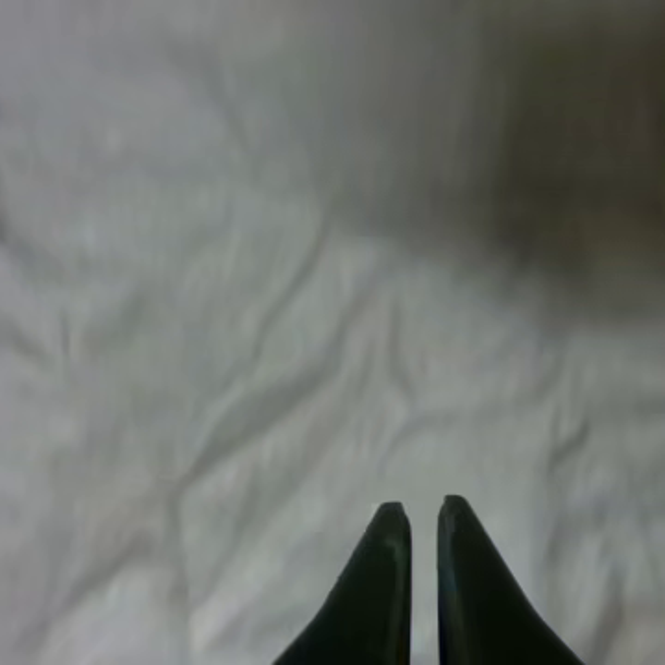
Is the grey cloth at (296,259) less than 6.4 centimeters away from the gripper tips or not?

No

